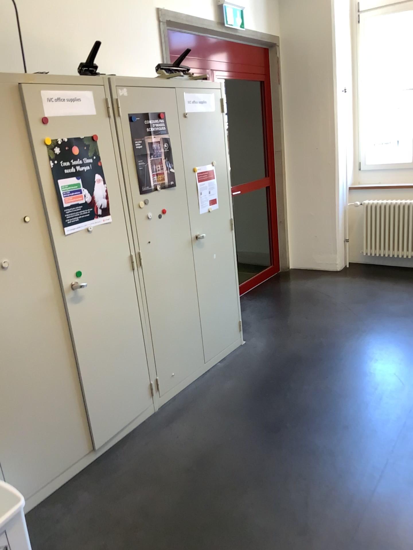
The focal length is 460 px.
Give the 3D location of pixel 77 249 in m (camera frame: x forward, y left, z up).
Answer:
(2.20, 0.62, 0.10)

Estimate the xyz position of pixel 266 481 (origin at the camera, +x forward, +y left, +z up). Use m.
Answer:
(2.11, -0.28, -0.98)

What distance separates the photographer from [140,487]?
2154mm

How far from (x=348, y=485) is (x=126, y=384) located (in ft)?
4.12

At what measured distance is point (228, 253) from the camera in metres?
3.28

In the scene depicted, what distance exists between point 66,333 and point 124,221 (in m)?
0.66

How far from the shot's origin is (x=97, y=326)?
92.7 inches

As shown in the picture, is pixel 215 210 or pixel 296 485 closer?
pixel 296 485

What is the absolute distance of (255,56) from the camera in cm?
443

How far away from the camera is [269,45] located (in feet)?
14.7

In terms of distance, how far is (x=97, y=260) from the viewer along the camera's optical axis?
2318 millimetres

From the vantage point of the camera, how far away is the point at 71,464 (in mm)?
2303

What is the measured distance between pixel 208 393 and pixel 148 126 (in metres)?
1.66

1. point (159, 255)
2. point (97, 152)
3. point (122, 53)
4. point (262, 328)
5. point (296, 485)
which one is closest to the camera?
point (296, 485)

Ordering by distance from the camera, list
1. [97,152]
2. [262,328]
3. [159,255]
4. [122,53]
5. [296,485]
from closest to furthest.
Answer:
1. [296,485]
2. [97,152]
3. [159,255]
4. [122,53]
5. [262,328]

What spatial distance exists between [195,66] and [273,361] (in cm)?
243

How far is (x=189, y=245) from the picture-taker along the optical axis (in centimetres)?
296

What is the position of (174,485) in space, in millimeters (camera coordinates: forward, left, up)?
(2145, 148, -1022)

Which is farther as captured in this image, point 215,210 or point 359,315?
point 359,315

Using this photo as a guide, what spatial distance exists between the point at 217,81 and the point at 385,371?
7.20 feet

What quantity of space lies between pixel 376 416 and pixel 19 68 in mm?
2666

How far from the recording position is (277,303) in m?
4.31

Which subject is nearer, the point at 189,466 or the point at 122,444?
the point at 189,466
